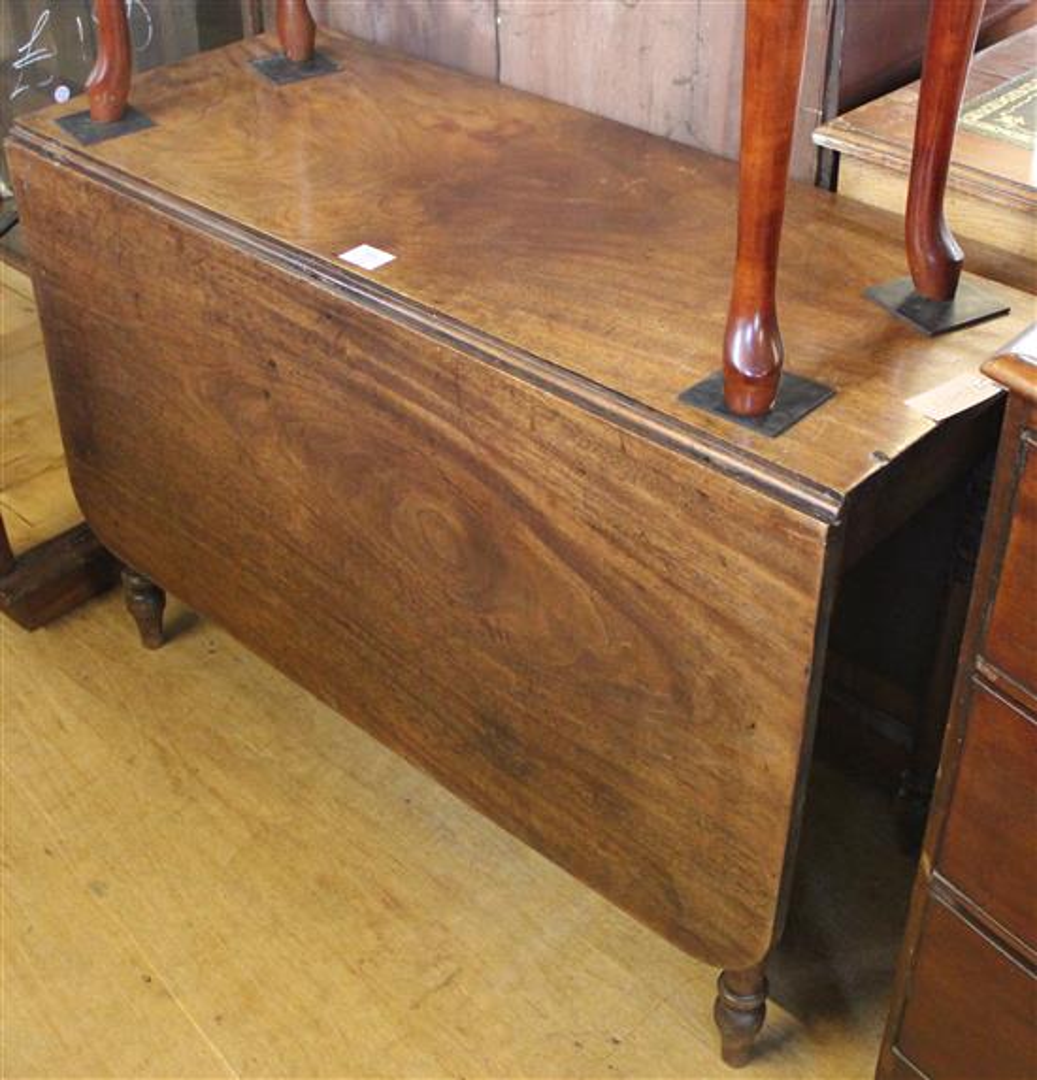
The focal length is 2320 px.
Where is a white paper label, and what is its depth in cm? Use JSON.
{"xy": [953, 396], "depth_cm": 215.2}
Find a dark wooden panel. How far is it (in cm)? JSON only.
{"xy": [445, 556], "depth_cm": 244.0}
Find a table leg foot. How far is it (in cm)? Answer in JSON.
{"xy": [740, 1013], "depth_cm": 250.7}
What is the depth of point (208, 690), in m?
3.13
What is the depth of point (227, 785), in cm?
296.5
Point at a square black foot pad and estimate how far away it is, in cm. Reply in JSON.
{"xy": [777, 417], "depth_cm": 213.2}
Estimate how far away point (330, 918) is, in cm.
276.4
